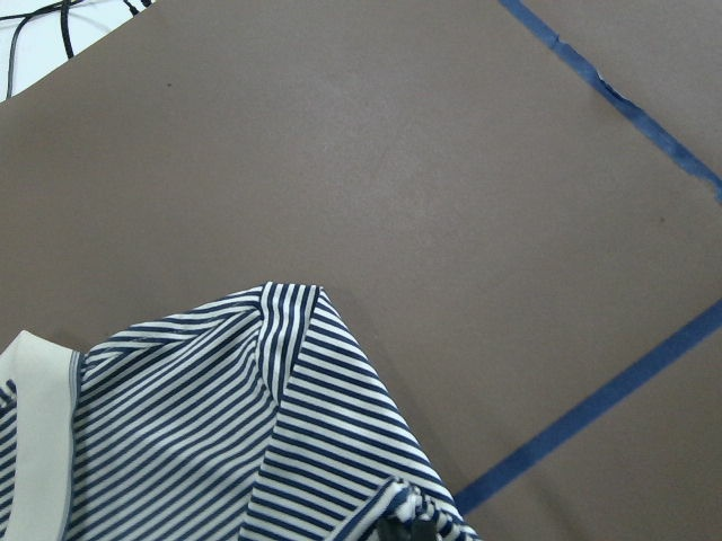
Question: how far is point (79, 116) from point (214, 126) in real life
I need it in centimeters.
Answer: approximately 10.9 centimeters

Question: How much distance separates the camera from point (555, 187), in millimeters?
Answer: approximately 293 millimeters

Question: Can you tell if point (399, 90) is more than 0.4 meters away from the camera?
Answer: no

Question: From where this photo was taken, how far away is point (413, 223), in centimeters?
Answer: approximately 30.1 centimeters

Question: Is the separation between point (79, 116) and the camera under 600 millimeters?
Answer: yes

